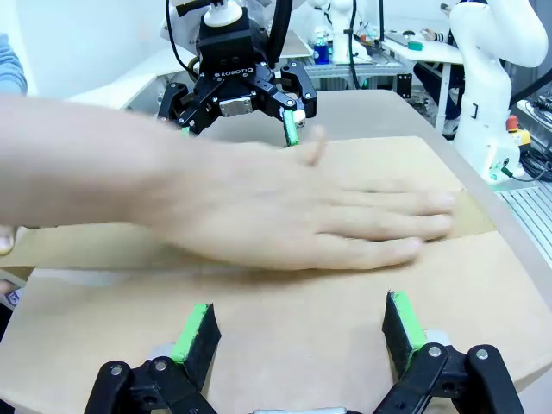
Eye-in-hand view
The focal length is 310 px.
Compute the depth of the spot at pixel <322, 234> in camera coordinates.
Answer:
6.8 in.
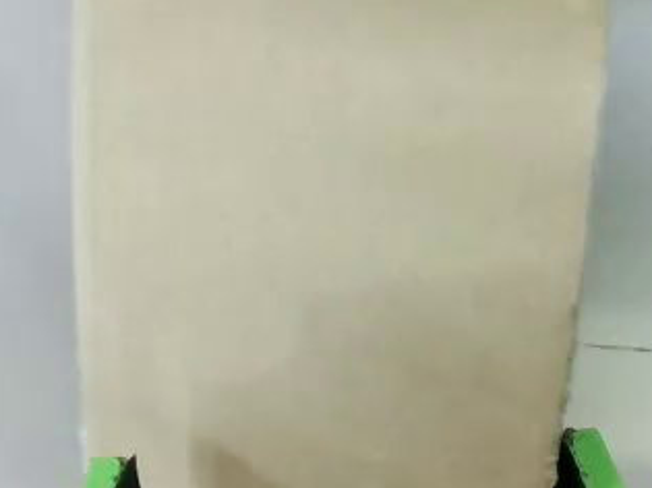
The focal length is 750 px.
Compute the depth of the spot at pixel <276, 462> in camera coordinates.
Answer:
5.7 in.
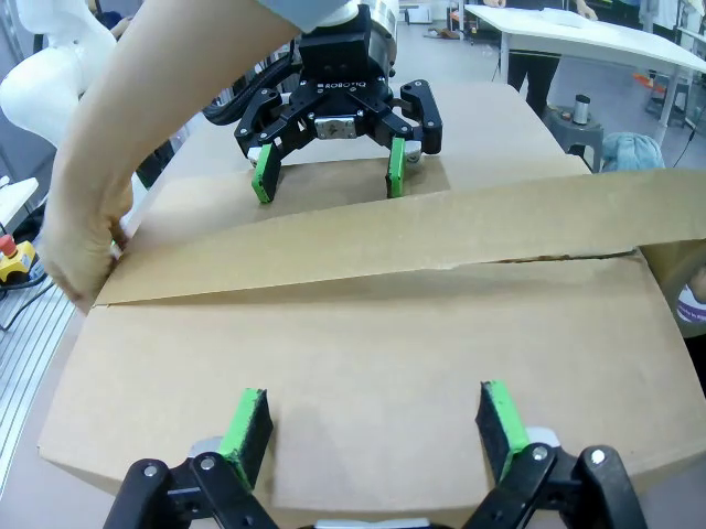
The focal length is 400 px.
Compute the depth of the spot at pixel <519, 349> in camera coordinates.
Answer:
6.9 in.
